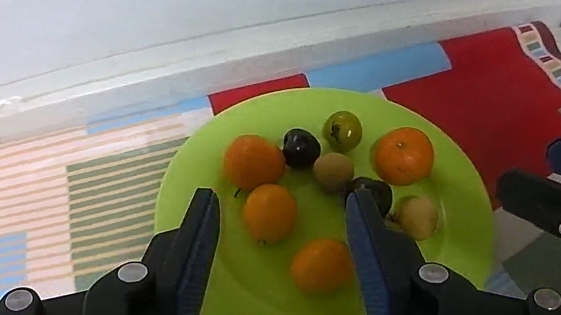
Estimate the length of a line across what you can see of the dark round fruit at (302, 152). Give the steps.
Actual size ~ 2.8 cm
Edge pixels: (302, 129), (302, 168)
Size in the image = 168 - 129 = 39 px
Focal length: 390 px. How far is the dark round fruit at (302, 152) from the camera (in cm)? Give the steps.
Distance from the camera = focal length * actual size / size in the image = 390 * 2.8 / 39 = 28.0 cm
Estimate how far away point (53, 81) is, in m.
0.278
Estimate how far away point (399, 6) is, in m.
0.368
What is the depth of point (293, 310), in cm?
19.8
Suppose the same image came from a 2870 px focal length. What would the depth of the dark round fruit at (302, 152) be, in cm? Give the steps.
Distance from the camera = focal length * actual size / size in the image = 2870 * 2.8 / 39 = 206.1 cm
